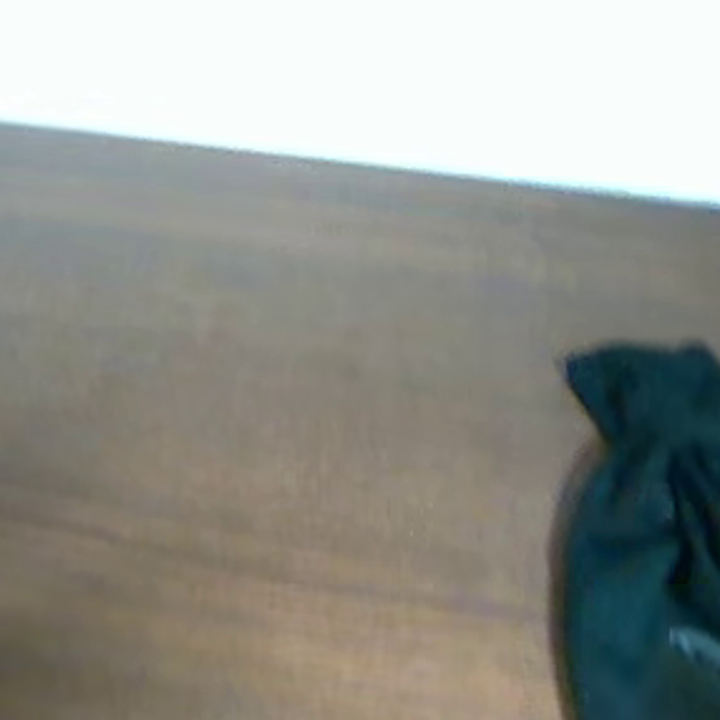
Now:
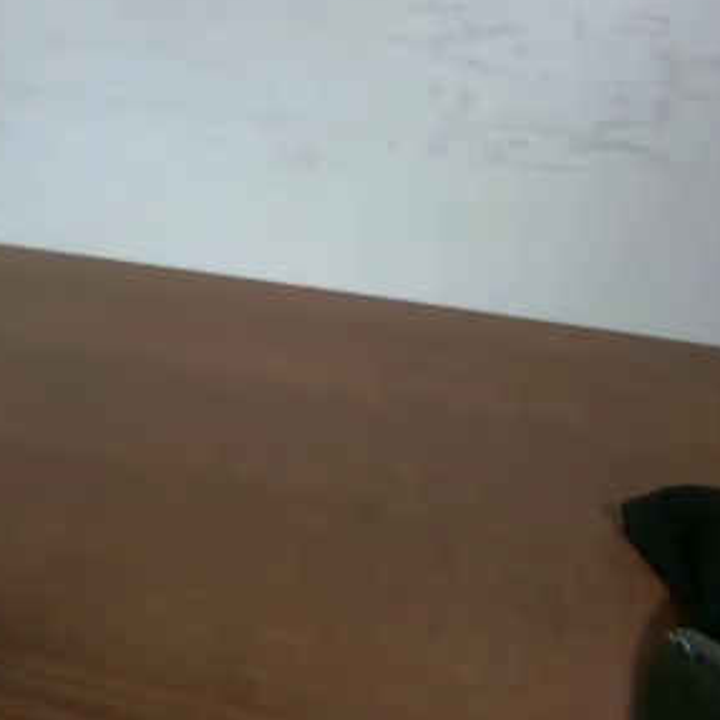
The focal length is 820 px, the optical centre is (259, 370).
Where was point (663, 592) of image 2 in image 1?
[593, 431]
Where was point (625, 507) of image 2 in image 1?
[568, 359]
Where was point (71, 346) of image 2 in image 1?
[76, 225]
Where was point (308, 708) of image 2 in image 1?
[295, 533]
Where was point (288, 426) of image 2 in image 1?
[276, 295]
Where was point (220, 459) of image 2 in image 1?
[217, 328]
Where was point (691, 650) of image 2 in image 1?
on the gripper
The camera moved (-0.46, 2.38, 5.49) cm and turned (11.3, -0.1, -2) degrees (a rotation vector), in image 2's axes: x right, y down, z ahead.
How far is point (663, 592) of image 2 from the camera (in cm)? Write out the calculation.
In image 1: (593, 431)
Lens distortion: small
Corrected for the turn = (593, 431) rotated by (-11.3, 0.1, 2) degrees = (602, 611)
Parallax in x = 602 - 663 = -61 px
Pixels from centre = 602 - 259 = 343 px
Depth = (focal length · move right - pixels from centre · move ahead) / parallax = (820 · (-0.46) - 343 · 5.49) / (-61) = (-377.2 - 1883.07) / (-61) = -2260.27 / (-61) = 37.1 cm
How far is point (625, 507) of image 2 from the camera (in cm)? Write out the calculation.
In image 1: (568, 359)
Lens distortion: small
Corrected for the turn = (568, 359) rotated by (-11.3, 0.1, 2) degrees = (573, 534)
Parallax in x = 573 - 625 = -52 px
Pixels from centre = 573 - 259 = 314 px
Depth = (focal length · move right - pixels from centre · move ahead) / parallax = (820 · (-0.46) - 314 · 5.49) / (-52) = (-377.2 - 1723.86) / (-52) = -2101.06 / (-52) = 40.4 cm
